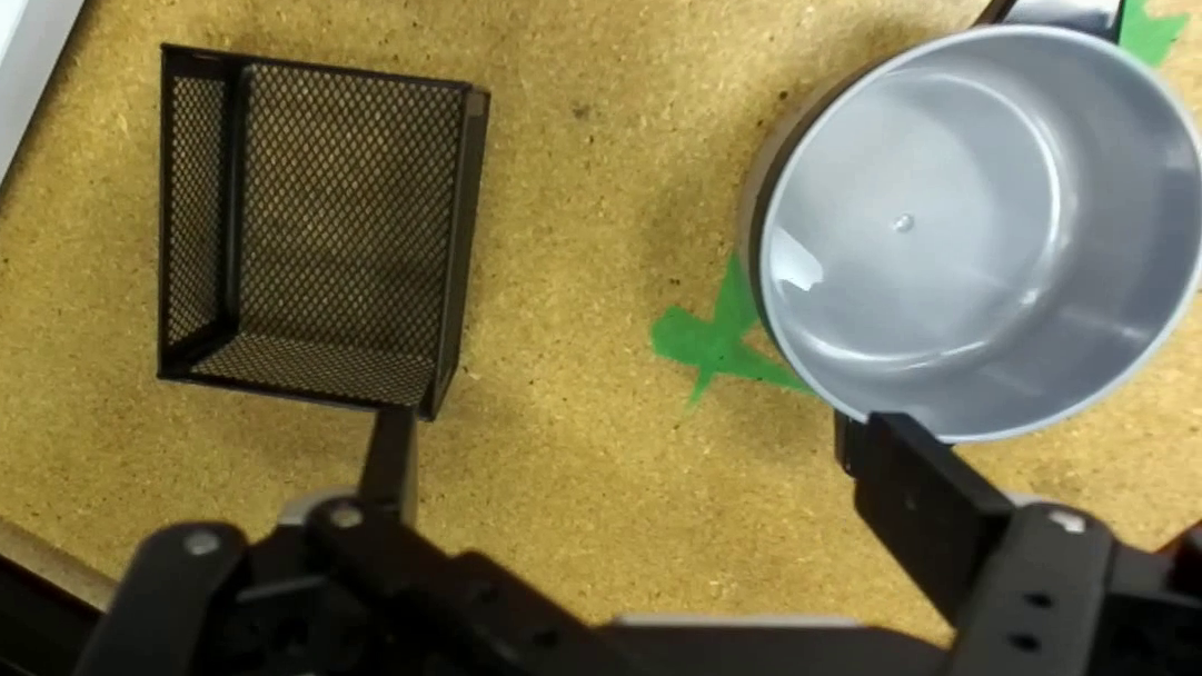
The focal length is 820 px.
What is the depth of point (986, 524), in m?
0.121
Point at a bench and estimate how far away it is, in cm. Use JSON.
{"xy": [580, 199], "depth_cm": 30.8}
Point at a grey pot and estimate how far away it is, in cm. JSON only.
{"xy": [967, 265], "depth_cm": 29.7}
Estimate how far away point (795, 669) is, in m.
0.088
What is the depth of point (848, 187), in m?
0.295
